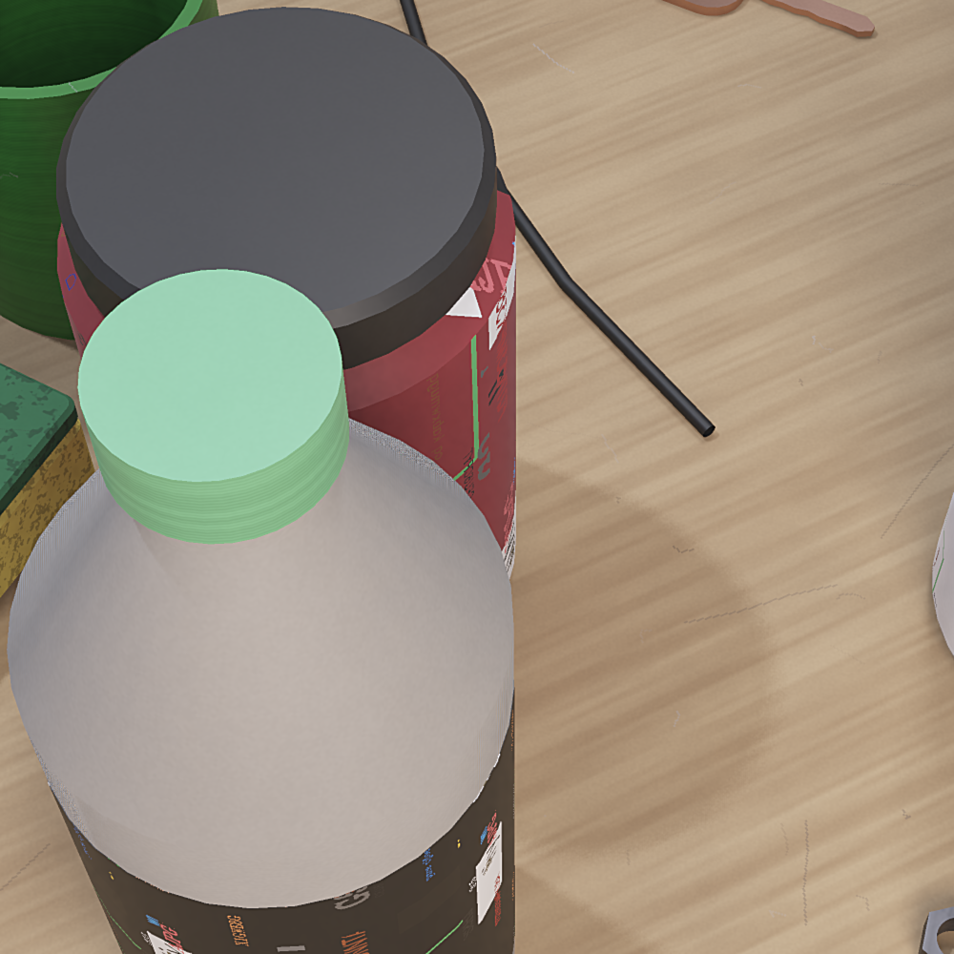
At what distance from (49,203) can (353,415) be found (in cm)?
13.0

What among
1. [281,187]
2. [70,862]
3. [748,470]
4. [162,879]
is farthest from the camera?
[748,470]

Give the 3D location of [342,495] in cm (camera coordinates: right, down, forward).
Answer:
(-1.6, 0.2, 25.2)

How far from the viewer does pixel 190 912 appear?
0.28 m

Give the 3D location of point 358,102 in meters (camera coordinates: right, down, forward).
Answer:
(-0.020, -0.062, 0.343)

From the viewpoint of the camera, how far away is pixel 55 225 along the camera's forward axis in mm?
439

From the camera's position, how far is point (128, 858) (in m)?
0.28

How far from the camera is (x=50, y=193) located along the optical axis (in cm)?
43.0

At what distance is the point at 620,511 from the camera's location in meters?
0.44

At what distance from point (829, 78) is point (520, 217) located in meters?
0.09

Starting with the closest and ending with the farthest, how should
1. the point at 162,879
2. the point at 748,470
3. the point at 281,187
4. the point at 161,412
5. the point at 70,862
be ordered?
the point at 161,412, the point at 162,879, the point at 281,187, the point at 70,862, the point at 748,470

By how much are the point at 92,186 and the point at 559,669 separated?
0.15m

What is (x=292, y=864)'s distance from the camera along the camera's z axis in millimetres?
268

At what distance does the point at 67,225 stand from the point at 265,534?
0.362 feet

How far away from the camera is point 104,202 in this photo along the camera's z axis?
0.33 metres

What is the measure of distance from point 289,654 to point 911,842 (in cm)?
19.0

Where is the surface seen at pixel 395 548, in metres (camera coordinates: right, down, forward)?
(-0.010, 0.009, 0.260)

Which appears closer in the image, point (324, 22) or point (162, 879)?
point (162, 879)

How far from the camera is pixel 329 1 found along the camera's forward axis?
53.2 centimetres

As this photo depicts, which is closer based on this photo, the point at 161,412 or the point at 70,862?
the point at 161,412

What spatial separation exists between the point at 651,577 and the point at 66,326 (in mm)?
144

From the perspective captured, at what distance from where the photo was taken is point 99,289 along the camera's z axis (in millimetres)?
328
